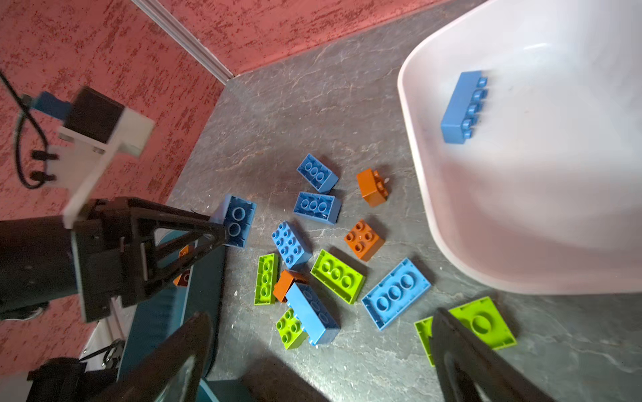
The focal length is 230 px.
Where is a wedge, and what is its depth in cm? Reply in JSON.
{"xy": [237, 223], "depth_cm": 24.1}
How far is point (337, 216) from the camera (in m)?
0.307
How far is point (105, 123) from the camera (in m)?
0.164
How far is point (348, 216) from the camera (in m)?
0.297
